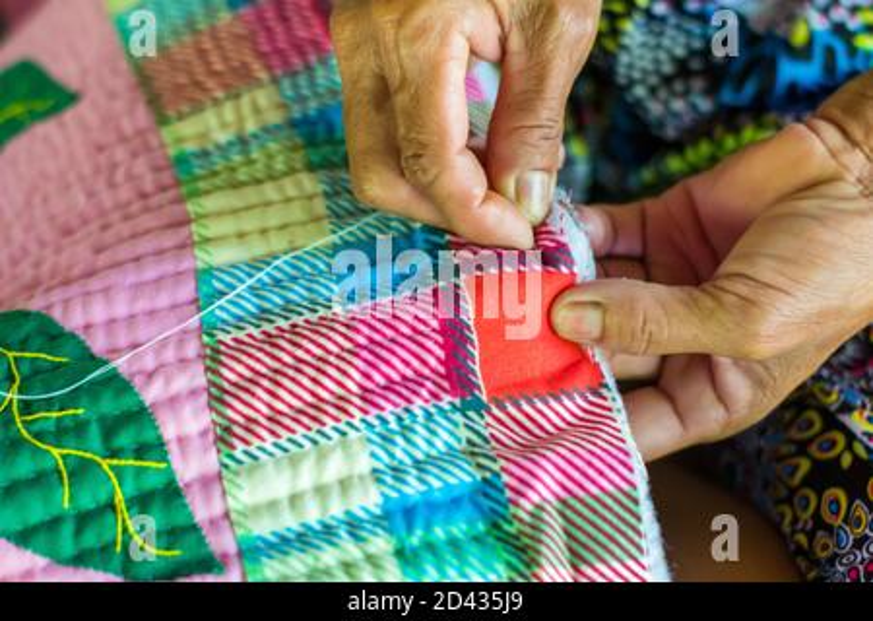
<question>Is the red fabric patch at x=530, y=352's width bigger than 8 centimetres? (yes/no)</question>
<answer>No</answer>
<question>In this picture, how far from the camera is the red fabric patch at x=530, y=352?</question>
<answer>46 centimetres</answer>
